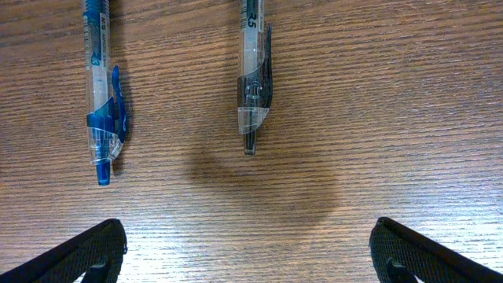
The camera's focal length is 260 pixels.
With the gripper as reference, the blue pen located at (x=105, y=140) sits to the left.
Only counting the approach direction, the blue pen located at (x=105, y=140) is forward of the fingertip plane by thirty-three millimetres.
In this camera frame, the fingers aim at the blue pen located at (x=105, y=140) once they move up.
